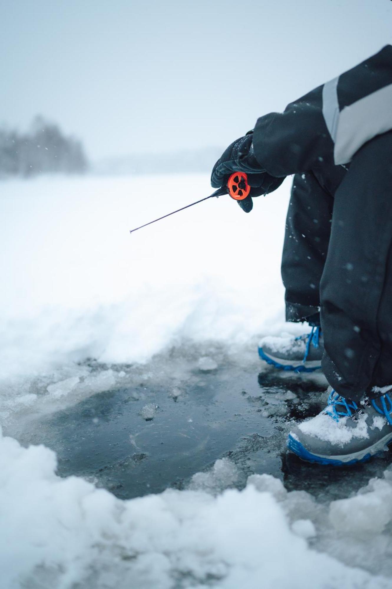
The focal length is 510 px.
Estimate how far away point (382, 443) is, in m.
1.21
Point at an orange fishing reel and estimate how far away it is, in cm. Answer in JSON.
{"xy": [232, 188], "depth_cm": 142.0}
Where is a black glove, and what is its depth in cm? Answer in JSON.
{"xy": [246, 165], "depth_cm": 129.4}
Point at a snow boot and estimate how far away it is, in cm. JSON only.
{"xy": [294, 351], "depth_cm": 159.6}
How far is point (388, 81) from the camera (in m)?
1.07
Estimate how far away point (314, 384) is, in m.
1.53
